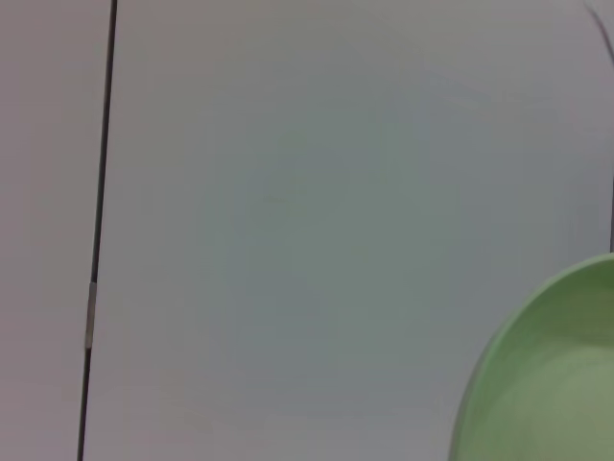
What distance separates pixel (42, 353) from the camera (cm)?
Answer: 39.6 cm
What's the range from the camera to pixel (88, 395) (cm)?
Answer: 40.2 cm
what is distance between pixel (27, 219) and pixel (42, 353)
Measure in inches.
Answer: 3.6 in
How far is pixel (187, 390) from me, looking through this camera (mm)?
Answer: 414 mm
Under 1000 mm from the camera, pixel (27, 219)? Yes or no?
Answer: Yes
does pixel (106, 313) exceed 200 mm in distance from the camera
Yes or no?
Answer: Yes
